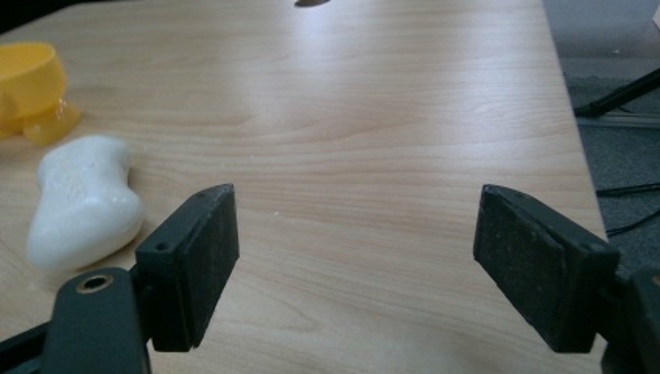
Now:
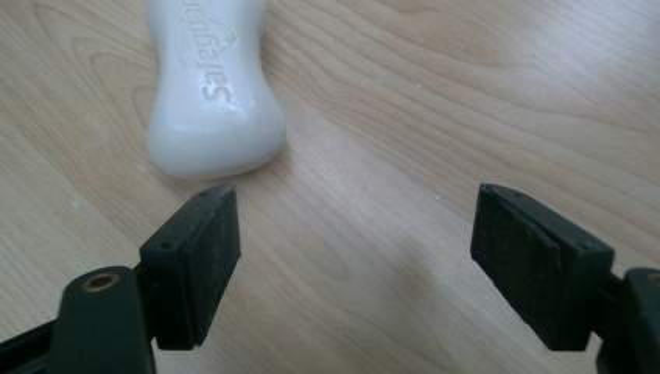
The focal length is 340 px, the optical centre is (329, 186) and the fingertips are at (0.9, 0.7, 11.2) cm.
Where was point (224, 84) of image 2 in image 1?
[83, 188]
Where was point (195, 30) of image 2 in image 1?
[65, 169]
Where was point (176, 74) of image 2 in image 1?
[48, 194]
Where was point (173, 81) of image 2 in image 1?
[45, 201]
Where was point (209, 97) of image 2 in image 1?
[71, 199]
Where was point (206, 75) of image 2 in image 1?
[70, 188]
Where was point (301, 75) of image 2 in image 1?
[164, 182]
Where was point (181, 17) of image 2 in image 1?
[56, 167]
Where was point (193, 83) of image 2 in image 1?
[60, 195]
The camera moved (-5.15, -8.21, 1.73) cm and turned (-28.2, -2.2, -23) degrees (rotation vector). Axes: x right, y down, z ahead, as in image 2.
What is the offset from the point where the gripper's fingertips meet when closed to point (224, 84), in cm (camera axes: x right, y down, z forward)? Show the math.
In image 1: (83, 188)
Lens distortion: small
Without the rotation = (83, 188) rotated by (28.2, 2.2, 23) degrees = (112, -107)
Shift in y = -107 - 84 = -191 px
Pixels from centre = -107 - 186 = -293 px
Depth = (focal length · move down - pixels from centre · move ahead) / shift = (340 · (-8.21) - (-293) · 1.73) / (-191) = (-2791.4 - (-506.89)) / (-191) = -2284.51 / (-191) = 12.0 cm
Right of the camera = (x - centre x) · depth / focal length = (224 - 329) · 12.0 / 340 = -3.7 cm
Down from the camera = (y - centre y) · depth / focal length = (84 - 186) · 12.0 / 340 = -3.6 cm
From the fingertips = (right, down, depth) - fingertips = (-3.7, -3.6, 12.0) - (0.9, 0.7, 11.2) = (-4.6, -4.3, 0.8) cm
Would closing now pinch that exact spot? no
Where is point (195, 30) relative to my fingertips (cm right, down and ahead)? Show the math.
In image 1: (65, 169)
Lens distortion: small
Without the rotation = (65, 169) rotated by (28.2, 2.2, 23) degrees = (92, -145)
Shift in y = -145 - 30 = -175 px
Pixels from centre = -145 - 186 = -331 px
Depth = (focal length · move down - pixels from centre · move ahead) / shift = (340 · (-8.21) - (-331) · 1.73) / (-175) = (-2791.4 - (-572.63)) / (-175) = -2218.77 / (-175) = 12.7 cm
Right of the camera = (x - centre x) · depth / focal length = (195 - 329) · 12.7 / 340 = -5.0 cm
Down from the camera = (y - centre y) · depth / focal length = (30 - 186) · 12.7 / 340 = -5.8 cm
From the fingertips = (right, down, depth) - fingertips = (-5.0, -5.8, 12.7) - (0.9, 0.7, 11.2) = (-5.9, -6.5, 1.5) cm
Would closing now pinch that exact spot? no
